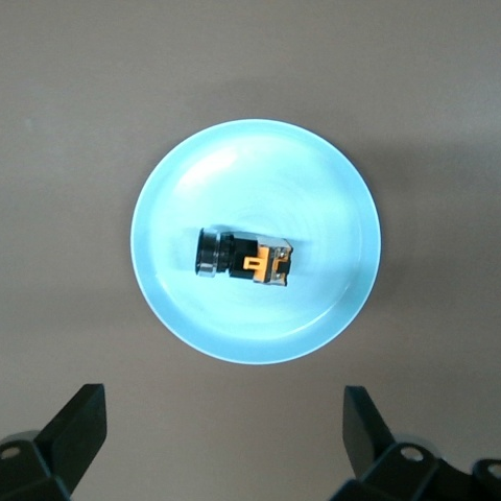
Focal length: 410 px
**Question:** Give me the side offset to the switch seen at (243, 259), measured from the fingertips. [inches]
**Answer:** right: 0.2 inches

**Question:** how far do I still have to push forward to be even with the switch seen at (243, 259)
A. 2.3 inches B. 10.3 inches C. 4.8 inches
**Answer:** C.

